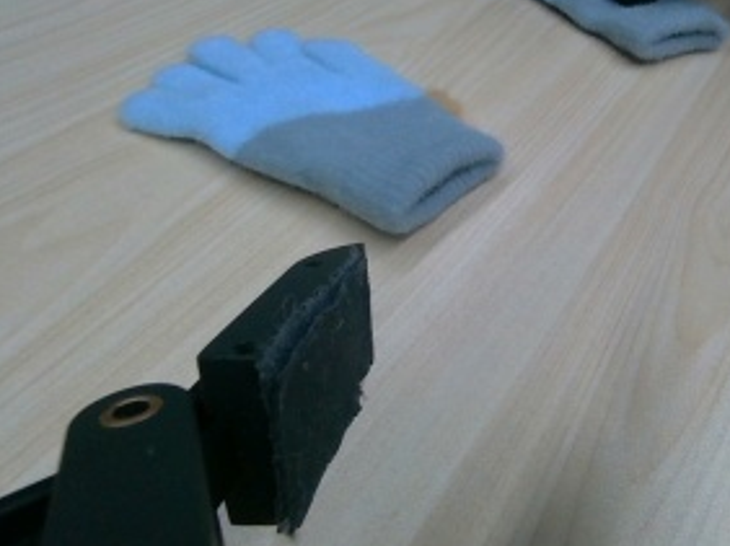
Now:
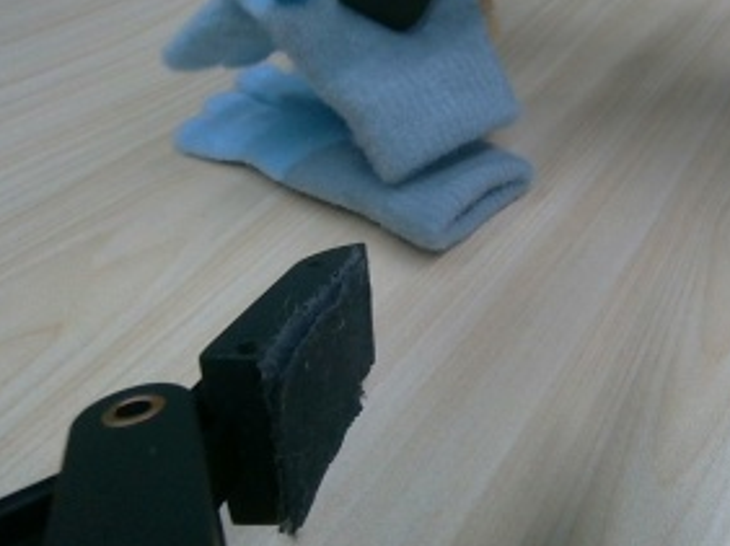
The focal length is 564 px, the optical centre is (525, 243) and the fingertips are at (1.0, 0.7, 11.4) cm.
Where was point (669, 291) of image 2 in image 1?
[644, 277]
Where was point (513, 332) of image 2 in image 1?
[480, 321]
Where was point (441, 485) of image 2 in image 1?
[399, 483]
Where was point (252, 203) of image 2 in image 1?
[202, 182]
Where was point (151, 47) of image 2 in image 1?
[98, 15]
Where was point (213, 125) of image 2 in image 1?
[162, 99]
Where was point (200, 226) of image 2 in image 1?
[144, 207]
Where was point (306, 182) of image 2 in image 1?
[261, 161]
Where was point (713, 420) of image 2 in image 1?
[687, 413]
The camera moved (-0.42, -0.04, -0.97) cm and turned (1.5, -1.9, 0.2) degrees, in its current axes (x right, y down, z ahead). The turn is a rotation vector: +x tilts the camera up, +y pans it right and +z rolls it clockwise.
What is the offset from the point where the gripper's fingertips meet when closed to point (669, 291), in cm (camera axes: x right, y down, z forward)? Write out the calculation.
Same point in image 1: (644, 277)
Lens distortion: small
Without the rotation = (644, 277) rotated by (-1.5, 1.9, -0.2) degrees = (664, 292)
Shift in x = 664 − 669 = -5 px, too small to triangulate
Estimated depth ≈ 18.8 cm
Right of the camera = (x − centre x) × depth ÷ focal length = (669 − 525) × 18.8 ÷ 564 = 4.8 cm
Down from the camera = (y − centre y) × depth ÷ focal length = (291 − 243) × 18.8 ÷ 564 = 1.6 cm
Offset = (right, down, depth) − fingertips = (4.8, 1.6, 18.8) − (1.0, 0.7, 11.4) = (3.8, 0.9, 7.4) cm
Between the fingers? no
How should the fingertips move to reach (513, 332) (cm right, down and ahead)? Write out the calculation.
Same point in image 1: (480, 321)
Lens distortion: small, but there's too little parallax to triangulate reliably
Estimated depth ≈ 17.3 cm
Right of the camera = (x − centre x) × depth ÷ focal length = (513 − 525) × 17.3 ÷ 564 = -0.4 cm
Down from the camera = (y − centre y) × depth ÷ focal length = (332 − 243) × 17.3 ÷ 564 = 2.7 cm
Offset = (right, down, depth) − fingertips = (-0.4, 2.7, 17.3) − (1.0, 0.7, 11.4) = (-1.4, 2.0, 5.9) cm
Between the fingers? no
